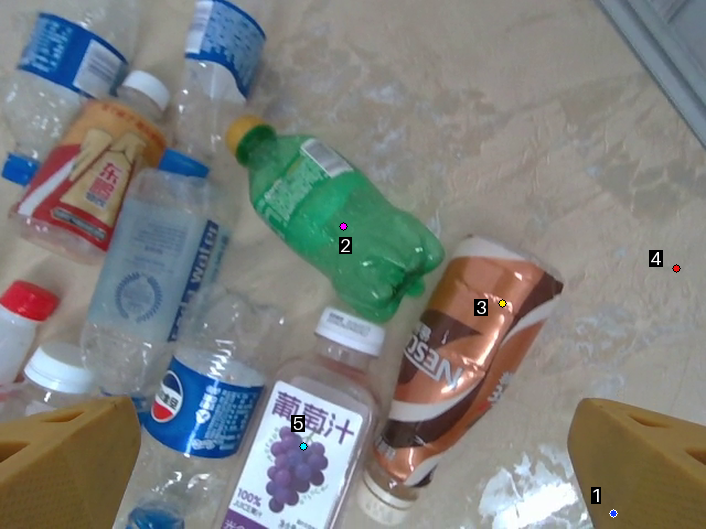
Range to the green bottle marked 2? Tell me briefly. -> I'd estimate 9.1 in.
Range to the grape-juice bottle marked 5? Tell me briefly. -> Approximately 9.3 in.
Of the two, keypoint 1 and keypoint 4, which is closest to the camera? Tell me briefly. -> Keypoint 1 is closer to the camera.
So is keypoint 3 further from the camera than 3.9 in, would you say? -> Yes
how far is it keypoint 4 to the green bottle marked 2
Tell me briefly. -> I get 8.1 in.
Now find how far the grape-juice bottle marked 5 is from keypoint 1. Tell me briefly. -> Roughly 7.1 in in a straight line.
